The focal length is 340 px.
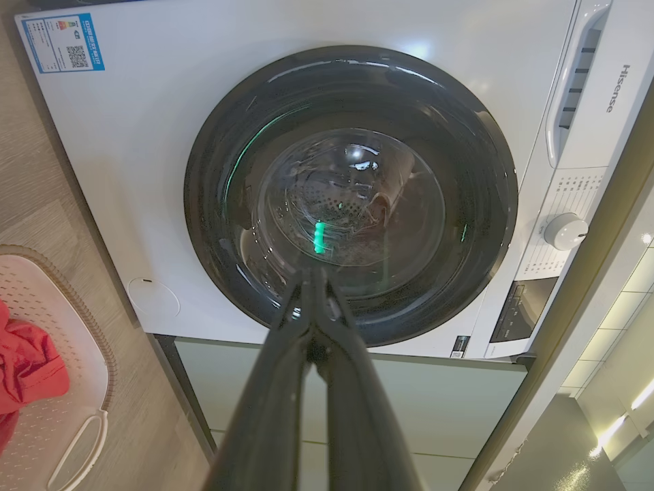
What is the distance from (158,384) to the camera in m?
0.871

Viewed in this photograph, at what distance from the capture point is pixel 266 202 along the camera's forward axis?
0.525 meters

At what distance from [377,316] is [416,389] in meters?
0.292

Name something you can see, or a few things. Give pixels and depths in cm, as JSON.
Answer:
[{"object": "basket", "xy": [65, 382], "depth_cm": 46.0}]

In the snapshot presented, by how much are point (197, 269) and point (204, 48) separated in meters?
0.367

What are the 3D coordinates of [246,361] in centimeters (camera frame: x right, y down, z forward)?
(-18.5, 26.7, 77.9)

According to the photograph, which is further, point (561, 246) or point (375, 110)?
point (561, 246)

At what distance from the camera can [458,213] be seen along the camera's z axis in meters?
0.487

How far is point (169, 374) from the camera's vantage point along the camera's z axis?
3.026ft

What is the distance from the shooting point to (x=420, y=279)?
56.4 centimetres

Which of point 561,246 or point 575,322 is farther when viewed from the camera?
point 575,322

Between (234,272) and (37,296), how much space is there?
0.851 feet

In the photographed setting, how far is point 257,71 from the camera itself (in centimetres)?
39.3

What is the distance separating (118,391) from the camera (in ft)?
2.327

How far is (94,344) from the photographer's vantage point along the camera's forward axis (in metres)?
0.456

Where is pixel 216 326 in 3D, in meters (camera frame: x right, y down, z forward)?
(-0.230, 0.170, 0.701)

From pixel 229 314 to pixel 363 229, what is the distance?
326mm
